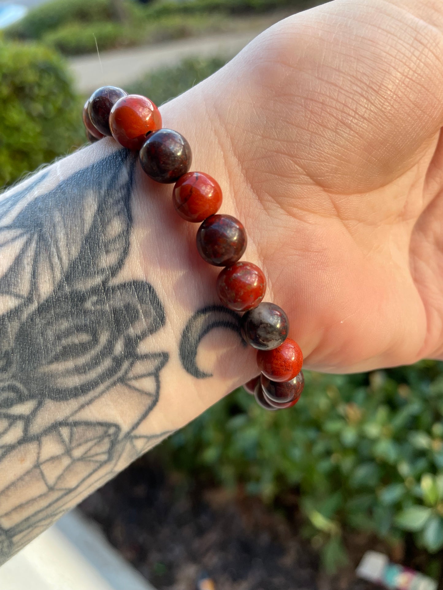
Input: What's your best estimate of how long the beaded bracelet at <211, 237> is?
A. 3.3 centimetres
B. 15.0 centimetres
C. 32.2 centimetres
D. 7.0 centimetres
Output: D. 7.0 centimetres
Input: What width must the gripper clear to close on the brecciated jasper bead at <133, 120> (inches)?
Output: 0.4 inches
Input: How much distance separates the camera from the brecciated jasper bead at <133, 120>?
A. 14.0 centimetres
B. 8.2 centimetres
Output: A. 14.0 centimetres
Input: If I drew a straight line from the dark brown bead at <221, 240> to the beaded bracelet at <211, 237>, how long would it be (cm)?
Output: 0.2 centimetres
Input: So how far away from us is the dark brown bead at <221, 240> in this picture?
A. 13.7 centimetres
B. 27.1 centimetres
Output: A. 13.7 centimetres
